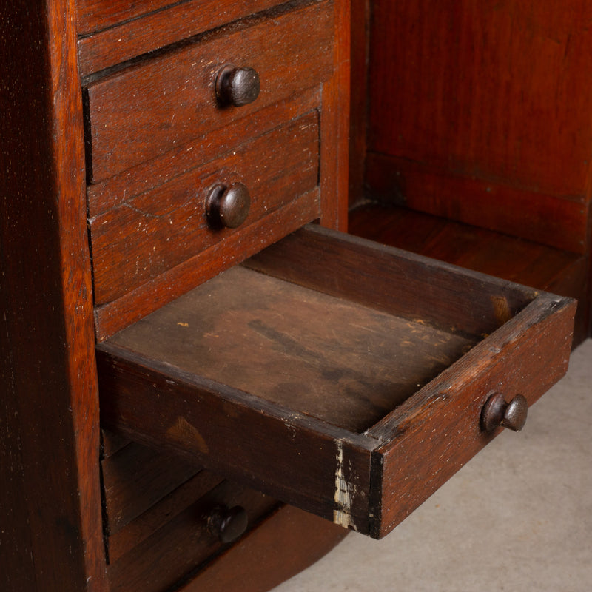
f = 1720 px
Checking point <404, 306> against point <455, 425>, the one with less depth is point <455, 425>.
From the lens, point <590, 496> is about 5 feet away.
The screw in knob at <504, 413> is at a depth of 4 feet.
